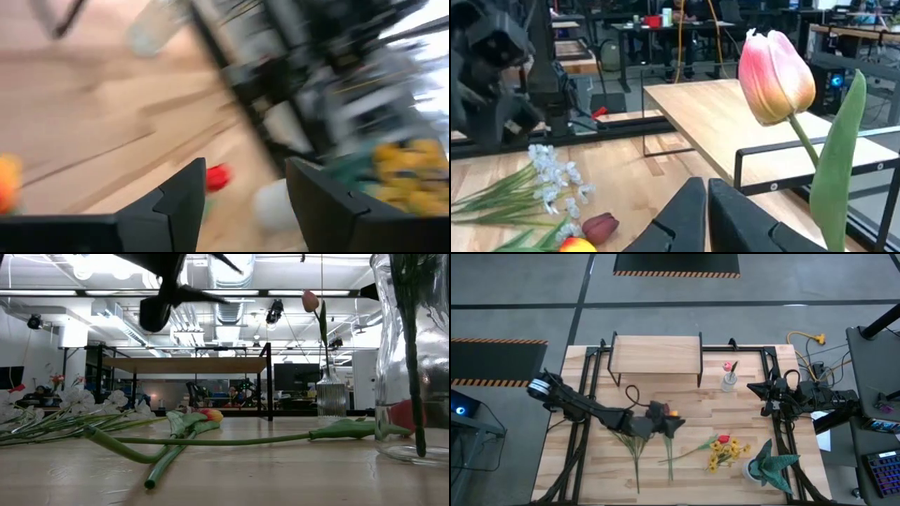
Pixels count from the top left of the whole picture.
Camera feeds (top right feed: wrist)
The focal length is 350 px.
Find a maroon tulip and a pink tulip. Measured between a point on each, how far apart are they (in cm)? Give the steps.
Maroon tulip: at (599, 228), depth ≈ 45.7 cm
Pink tulip: at (775, 73), depth ≈ 17.9 cm
Gap in the image plane ≈ 21.7 cm
Depth gap = 45.7 - 17.9 = 27.8 cm
Total distance = √(gap in the image plane² + depth gap²) = √(21.7² + 27.8²) = 35.3 cm
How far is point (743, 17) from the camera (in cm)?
459.8
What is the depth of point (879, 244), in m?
0.422
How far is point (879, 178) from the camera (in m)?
2.363
